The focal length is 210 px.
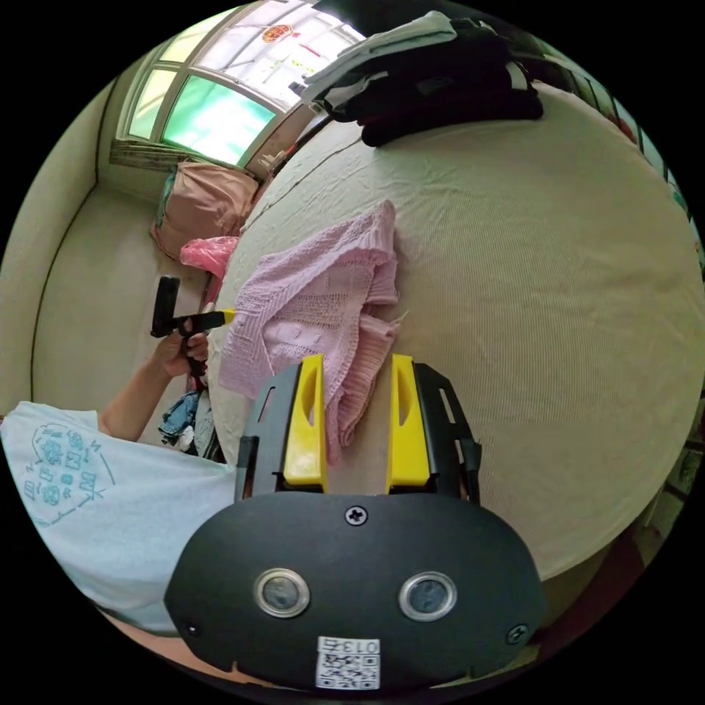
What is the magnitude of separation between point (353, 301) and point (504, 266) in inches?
5.11

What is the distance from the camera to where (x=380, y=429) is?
162mm

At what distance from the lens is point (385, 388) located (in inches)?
6.60

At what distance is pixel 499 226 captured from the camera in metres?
0.122

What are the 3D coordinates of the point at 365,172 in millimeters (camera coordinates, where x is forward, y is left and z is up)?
(249, -17, 295)

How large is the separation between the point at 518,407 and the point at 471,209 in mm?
168

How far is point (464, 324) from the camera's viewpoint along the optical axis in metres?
0.134

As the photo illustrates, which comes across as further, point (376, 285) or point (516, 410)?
point (376, 285)

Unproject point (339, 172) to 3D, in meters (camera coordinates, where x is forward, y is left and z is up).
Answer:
(0.298, 0.029, 0.352)

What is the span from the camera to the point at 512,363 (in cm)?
10.8

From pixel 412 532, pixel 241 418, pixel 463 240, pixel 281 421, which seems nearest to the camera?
pixel 412 532

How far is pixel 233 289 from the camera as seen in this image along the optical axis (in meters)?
0.538

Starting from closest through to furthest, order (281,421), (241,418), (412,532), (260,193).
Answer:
1. (412,532)
2. (281,421)
3. (241,418)
4. (260,193)

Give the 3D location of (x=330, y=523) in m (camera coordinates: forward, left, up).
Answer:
(0.043, 0.006, -0.042)

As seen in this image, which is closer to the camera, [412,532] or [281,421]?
[412,532]

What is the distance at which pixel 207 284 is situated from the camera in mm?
1754

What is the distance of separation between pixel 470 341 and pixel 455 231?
10.0cm

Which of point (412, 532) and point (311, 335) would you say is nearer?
point (412, 532)

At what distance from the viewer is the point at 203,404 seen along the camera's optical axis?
2.390 ft

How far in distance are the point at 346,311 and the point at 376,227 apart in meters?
0.083

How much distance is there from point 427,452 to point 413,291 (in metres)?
0.135

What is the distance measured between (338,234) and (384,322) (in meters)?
0.117

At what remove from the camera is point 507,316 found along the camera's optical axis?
0.114 metres
